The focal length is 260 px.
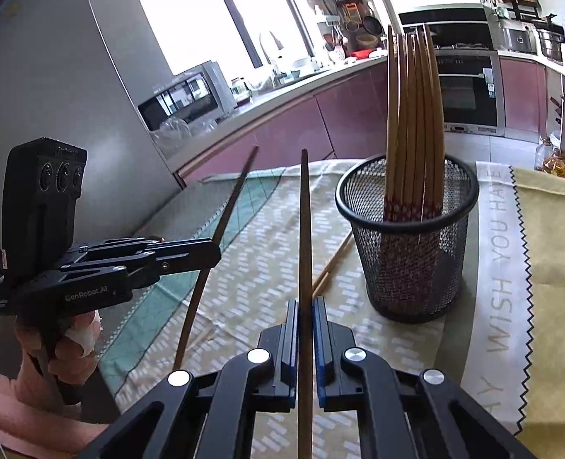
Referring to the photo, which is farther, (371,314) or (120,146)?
(120,146)

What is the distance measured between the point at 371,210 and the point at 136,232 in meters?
0.508

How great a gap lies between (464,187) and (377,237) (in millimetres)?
67

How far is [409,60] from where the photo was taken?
5.41 inches

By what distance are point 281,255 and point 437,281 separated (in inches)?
6.91

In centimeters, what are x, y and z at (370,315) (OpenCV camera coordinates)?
(6.8, 6.6, 18.2)

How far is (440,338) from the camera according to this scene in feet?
0.461

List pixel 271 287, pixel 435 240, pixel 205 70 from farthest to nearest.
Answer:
pixel 205 70, pixel 271 287, pixel 435 240

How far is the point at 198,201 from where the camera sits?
503mm

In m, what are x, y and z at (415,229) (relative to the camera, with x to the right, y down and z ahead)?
(0.061, -0.001, 0.106)

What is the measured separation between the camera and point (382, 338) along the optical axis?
0.531 ft

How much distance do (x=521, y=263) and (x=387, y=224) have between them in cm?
15.6

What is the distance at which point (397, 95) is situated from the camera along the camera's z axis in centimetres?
14.9

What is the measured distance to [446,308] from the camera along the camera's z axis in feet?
0.496

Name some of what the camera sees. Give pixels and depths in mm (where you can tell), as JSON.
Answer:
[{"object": "pale cloth strip", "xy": [505, 273], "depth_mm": 146}, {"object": "black wire-mesh holder", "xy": [409, 264]}]

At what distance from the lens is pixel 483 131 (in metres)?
1.574

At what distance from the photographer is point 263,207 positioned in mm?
379

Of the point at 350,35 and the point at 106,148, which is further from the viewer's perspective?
the point at 350,35
